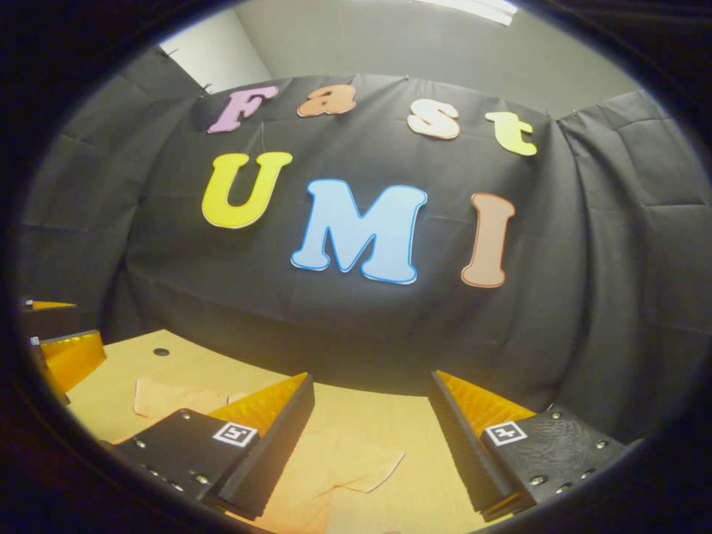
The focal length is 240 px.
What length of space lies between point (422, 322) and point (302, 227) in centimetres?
45.4

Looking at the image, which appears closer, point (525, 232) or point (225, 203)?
point (525, 232)

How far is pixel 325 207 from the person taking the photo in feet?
2.172

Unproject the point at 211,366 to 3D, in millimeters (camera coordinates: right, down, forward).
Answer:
(-397, 297, 499)

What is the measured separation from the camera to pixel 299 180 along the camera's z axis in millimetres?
678

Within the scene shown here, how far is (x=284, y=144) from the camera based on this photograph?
0.706 metres

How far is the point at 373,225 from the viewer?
65.0 cm

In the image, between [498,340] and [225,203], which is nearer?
[498,340]

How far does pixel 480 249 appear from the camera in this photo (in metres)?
0.617

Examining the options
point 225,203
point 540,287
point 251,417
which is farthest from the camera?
point 225,203

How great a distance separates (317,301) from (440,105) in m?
0.950

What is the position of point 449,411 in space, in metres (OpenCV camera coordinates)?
(0.046, 0.084, 0.094)

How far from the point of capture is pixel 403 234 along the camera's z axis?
25.41 inches

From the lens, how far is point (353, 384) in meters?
0.604

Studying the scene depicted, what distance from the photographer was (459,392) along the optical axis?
0.107 meters

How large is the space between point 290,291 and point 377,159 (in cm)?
51.9

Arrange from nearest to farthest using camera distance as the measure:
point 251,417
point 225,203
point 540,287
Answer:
point 251,417 → point 540,287 → point 225,203

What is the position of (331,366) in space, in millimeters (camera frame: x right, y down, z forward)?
(-73, 312, 609)

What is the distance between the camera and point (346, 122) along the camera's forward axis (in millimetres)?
701

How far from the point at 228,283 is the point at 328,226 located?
0.357m

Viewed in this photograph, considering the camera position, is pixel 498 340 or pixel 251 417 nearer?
pixel 251 417

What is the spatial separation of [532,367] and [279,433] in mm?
809

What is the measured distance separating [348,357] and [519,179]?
85.1cm
